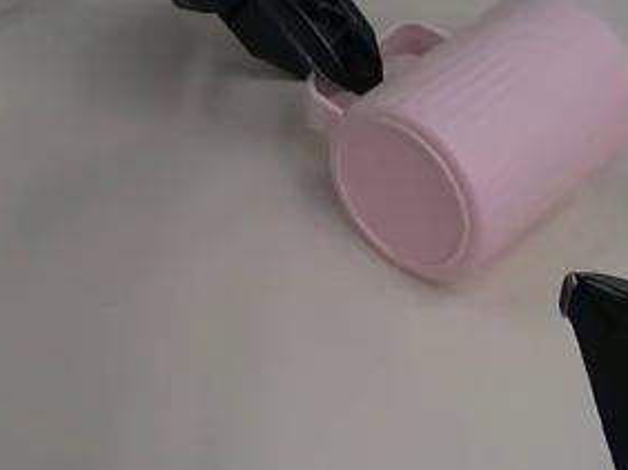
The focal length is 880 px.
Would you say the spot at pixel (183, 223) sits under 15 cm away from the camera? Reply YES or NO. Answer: NO
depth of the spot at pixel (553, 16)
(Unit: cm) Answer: 32.8
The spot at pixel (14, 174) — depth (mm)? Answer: 352
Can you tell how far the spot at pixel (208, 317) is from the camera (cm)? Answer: 31.4
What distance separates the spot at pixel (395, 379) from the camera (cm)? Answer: 30.3
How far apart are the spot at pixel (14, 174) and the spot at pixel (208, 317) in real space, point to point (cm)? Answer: 10.7
